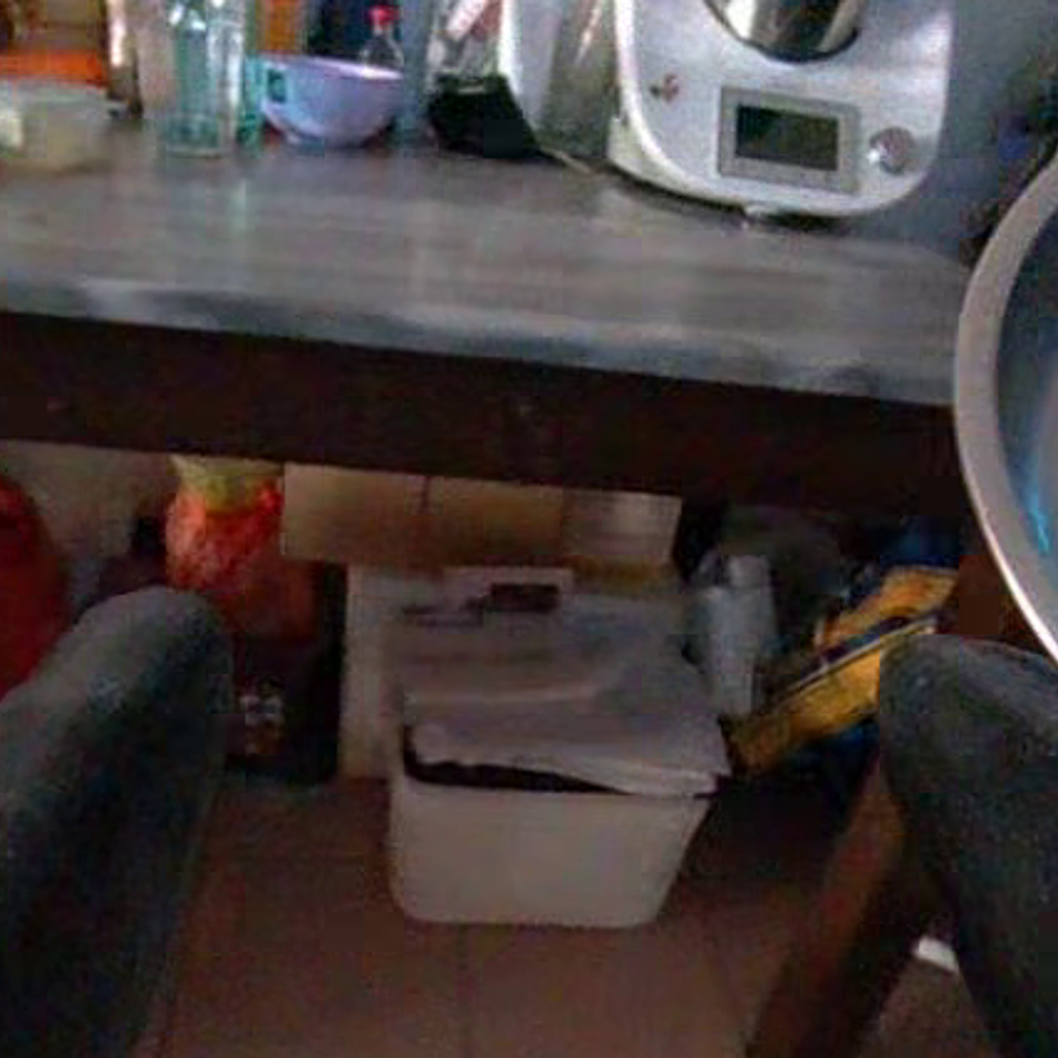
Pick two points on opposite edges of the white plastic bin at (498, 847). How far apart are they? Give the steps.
Physical size ≈ 29.2 cm
Opposite edges: (393, 829), (671, 878)
Size in pixels = √((671 − 393)² + (878 − 829)²) = 282 px
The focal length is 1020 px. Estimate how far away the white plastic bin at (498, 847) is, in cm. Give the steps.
Depth = focal length × physical size / size in pixels = 1020 × 29.2 / 282 = 105.6 cm
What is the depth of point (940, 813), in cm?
8.9
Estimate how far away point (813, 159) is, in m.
0.810
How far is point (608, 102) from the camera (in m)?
0.920
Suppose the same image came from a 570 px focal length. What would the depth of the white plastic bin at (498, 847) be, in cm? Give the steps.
Depth = focal length × physical size / size in pixels = 570 × 29.2 / 282 = 59.0 cm
